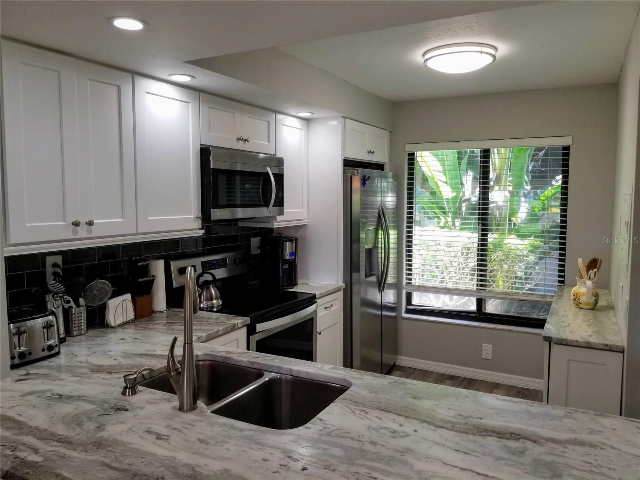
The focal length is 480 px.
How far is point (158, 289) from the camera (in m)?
2.76
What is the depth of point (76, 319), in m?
2.27
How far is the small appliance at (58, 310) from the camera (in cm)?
218.6
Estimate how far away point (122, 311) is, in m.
2.50
